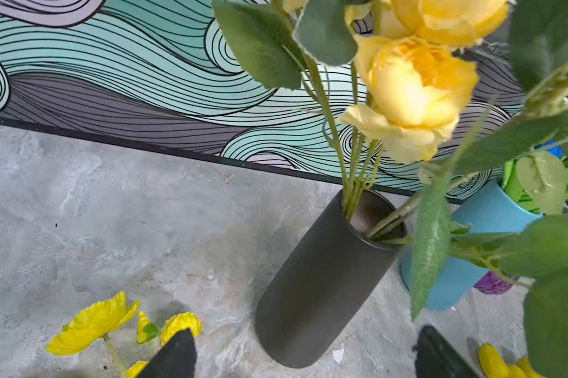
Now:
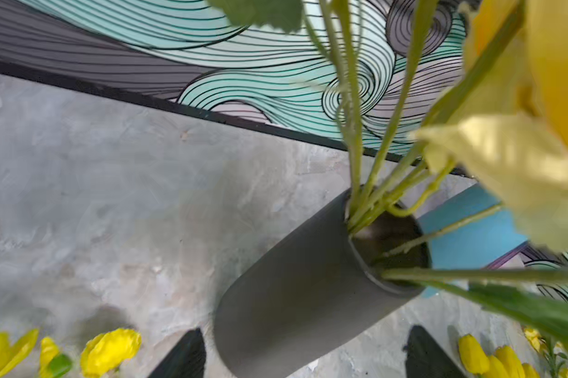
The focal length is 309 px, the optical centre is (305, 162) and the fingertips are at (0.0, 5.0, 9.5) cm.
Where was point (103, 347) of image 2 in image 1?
[177, 323]
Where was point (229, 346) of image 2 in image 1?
[267, 335]
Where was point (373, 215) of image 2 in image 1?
[354, 197]
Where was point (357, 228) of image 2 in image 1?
[347, 209]
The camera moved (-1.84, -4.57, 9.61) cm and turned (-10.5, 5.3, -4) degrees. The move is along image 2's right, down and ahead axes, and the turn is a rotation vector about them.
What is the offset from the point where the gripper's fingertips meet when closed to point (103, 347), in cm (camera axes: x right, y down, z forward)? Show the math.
In image 1: (177, 323)
Lens distortion: small
With the camera's turn undone = (177, 323) rotated by (10.5, -5.3, 4) degrees = (144, 252)
Parallax in y = 252 - 347 = -95 px
Pixels from centre = 252 - 162 = 90 px
Depth = (focal length × move down - pixels from centre × move ahead) / parallax = (309 × (-4.57) - 90 × 9.61) / (-95) = (-1412.13 - 864.9) / (-95) = -2277.03 / (-95) = 24.0 cm
Right of the camera ≈ -15.7 cm
Down from the camera ≈ 13.5 cm
From the fingertips = (right, down, depth) - fingertips = (-15.7, 13.5, 24.0) - (0.0, 5.0, 9.5) = (-15.7, 8.5, 14.5) cm
Would the fingertips close on that exact spot? no
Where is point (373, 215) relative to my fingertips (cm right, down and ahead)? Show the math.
In image 1: (354, 197)
Lens distortion: small
With the camera's turn undone = (354, 197) rotated by (10.5, -5.3, 4) degrees = (324, 142)
Parallax in y = 142 - 215 = -73 px
Pixels from centre = 142 - 162 = -20 px
Depth = (focal length × move down - pixels from centre × move ahead) / parallax = (309 × (-4.57) - (-20) × 9.61) / (-73) = (-1412.13 - (-192.2)) / (-73) = -1219.93 / (-73) = 16.7 cm
Right of the camera ≈ 3.7 cm
Down from the camera ≈ 2.7 cm
From the fingertips = (right, down, depth) - fingertips = (3.7, 2.7, 16.7) - (0.0, 5.0, 9.5) = (3.7, -2.3, 7.2) cm
Would the fingertips close on that exact spot? no
